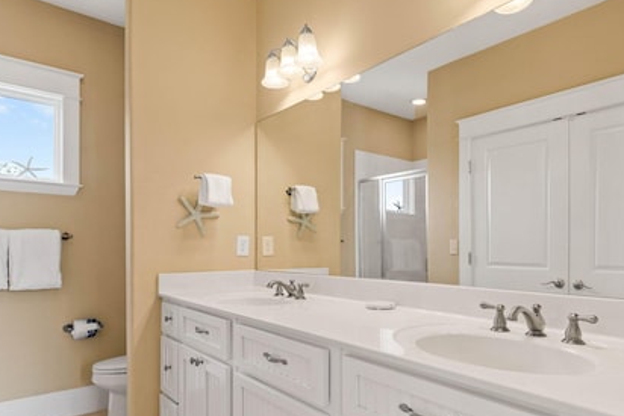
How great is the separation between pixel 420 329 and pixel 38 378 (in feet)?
8.37

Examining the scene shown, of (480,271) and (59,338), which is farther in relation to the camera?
(59,338)

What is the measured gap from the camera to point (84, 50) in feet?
9.89

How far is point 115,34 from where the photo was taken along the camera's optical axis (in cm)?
313

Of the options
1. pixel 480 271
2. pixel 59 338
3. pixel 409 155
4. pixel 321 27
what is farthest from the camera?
pixel 59 338

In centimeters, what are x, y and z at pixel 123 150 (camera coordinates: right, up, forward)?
(-123, 36, 307)

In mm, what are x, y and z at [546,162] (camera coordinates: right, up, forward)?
(671, 129, 1159)

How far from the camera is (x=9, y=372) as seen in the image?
259 cm

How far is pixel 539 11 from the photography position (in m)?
1.23

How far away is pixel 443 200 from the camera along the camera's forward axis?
57.6 inches

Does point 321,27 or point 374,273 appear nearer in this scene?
point 374,273

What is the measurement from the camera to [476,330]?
1089 millimetres

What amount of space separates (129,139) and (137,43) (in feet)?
1.53

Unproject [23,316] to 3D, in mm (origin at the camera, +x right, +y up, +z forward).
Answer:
(-1661, -654, 2666)

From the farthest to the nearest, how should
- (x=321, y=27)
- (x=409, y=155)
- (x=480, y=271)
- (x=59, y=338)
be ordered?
(x=59, y=338), (x=321, y=27), (x=409, y=155), (x=480, y=271)

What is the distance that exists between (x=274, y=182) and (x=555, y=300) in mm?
1632

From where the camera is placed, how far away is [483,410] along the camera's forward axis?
0.66m

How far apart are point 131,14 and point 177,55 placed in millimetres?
250

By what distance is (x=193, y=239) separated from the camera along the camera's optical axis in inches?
90.1

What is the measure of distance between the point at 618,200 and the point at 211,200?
5.85 ft

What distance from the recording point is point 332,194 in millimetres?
2032

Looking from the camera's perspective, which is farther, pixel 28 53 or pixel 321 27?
pixel 28 53

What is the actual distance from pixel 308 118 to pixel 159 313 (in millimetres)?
1215
